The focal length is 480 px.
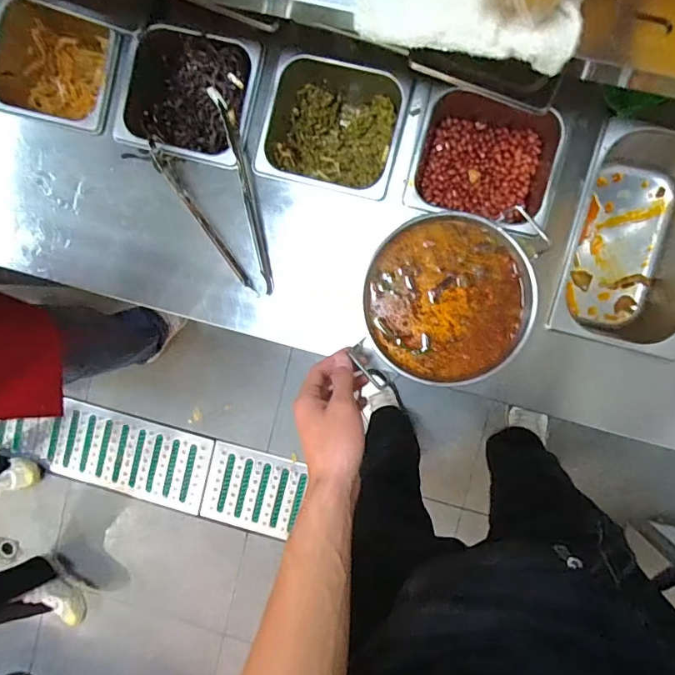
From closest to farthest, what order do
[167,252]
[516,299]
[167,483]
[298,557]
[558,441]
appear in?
1. [298,557]
2. [516,299]
3. [167,252]
4. [558,441]
5. [167,483]

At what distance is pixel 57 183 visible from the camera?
2.100 ft

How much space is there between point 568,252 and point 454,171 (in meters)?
0.182

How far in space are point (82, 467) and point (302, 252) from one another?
128.3 cm

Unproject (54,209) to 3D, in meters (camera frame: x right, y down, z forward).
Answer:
(-0.374, -0.169, 0.641)

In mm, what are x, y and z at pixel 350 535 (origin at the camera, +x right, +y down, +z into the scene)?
(11, 172, 420)

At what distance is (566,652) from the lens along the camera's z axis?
38.2 centimetres

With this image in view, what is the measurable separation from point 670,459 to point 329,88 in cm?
128.7

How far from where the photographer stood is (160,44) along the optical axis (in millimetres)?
642

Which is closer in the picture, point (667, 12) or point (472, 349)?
point (667, 12)

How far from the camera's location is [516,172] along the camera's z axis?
0.619 metres

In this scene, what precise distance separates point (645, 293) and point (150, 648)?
69.17 inches

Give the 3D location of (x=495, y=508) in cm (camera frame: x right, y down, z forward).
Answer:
(28.5, 30.8, 86.5)

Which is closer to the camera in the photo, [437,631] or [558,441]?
[437,631]

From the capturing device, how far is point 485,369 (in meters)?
0.540

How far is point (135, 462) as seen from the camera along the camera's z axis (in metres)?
1.503

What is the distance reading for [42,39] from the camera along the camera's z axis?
0.675 m

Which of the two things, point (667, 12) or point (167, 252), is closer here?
point (667, 12)

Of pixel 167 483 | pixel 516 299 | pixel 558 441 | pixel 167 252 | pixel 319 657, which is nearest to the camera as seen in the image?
pixel 319 657

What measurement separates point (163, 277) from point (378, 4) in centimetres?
40.4

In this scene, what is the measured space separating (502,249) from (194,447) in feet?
3.974

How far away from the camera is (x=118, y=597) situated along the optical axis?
1563 millimetres

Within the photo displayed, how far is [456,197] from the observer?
2.101 ft
